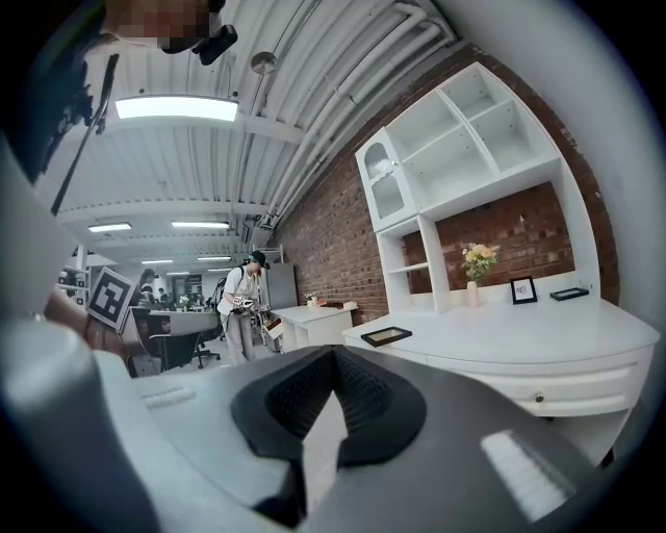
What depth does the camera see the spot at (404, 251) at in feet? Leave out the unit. 3.6
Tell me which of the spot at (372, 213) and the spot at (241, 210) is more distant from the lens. spot at (241, 210)
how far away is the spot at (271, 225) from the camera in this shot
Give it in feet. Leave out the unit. 10.5
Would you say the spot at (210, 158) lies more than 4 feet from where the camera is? yes
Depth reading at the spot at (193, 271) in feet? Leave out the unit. 11.6
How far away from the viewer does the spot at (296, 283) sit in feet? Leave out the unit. 9.1
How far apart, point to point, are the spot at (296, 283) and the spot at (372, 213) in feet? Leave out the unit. 7.0
